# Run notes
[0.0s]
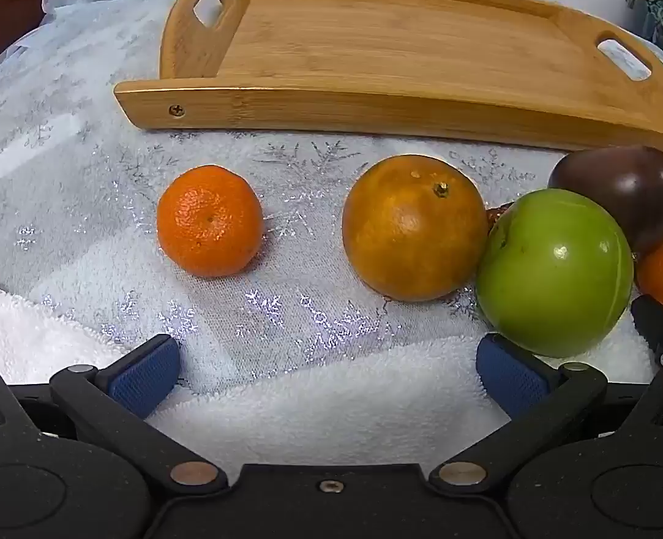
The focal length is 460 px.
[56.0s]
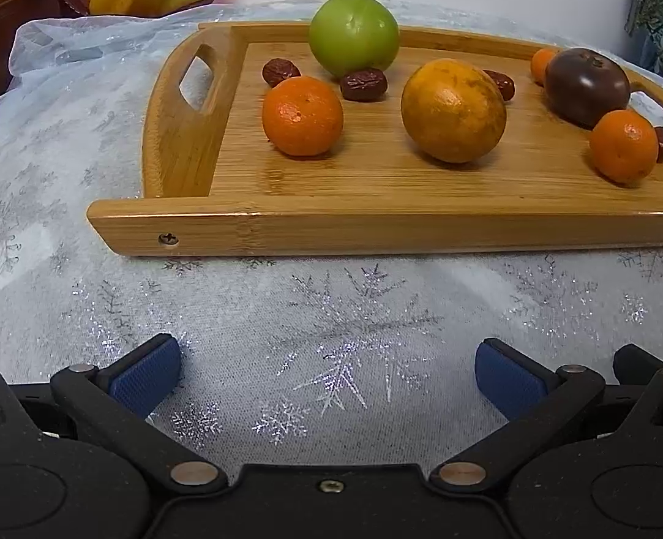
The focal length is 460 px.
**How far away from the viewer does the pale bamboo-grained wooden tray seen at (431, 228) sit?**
Looks like 17.7 cm.

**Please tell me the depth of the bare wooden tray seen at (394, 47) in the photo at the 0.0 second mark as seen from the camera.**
That's 28.6 cm.

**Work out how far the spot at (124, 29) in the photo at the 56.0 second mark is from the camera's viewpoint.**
It's about 36.5 cm away.

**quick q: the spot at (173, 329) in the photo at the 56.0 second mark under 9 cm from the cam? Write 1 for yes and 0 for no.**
0

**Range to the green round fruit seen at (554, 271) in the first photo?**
Maybe 13.1 cm.

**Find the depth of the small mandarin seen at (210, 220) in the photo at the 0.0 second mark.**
That's 15.6 cm.

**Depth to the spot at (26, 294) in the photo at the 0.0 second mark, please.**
Roughly 15.9 cm.

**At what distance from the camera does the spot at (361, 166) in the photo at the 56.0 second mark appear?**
I'd estimate 22.2 cm.

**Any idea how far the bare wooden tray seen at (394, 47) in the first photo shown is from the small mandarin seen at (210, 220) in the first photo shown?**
Roughly 20.6 cm.

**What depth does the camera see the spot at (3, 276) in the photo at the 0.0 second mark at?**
Estimated at 16.2 cm.

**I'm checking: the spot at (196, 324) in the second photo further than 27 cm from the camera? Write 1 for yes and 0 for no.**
0

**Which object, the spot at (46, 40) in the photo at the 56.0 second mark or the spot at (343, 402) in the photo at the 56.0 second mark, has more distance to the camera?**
The spot at (46, 40) in the photo at the 56.0 second mark sits farther back.

